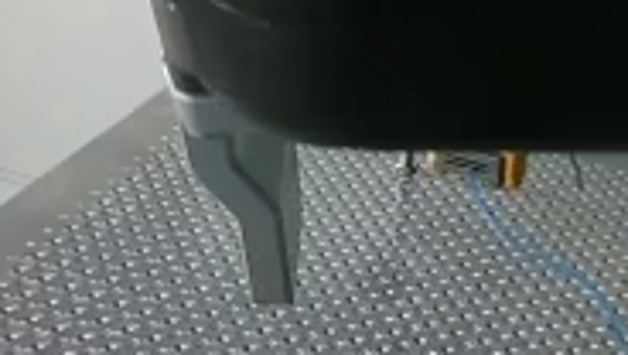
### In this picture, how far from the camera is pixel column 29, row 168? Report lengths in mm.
2001

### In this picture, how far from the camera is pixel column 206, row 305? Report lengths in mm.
726

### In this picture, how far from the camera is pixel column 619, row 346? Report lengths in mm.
711

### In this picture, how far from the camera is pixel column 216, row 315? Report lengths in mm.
717

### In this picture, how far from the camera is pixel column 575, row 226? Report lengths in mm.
835

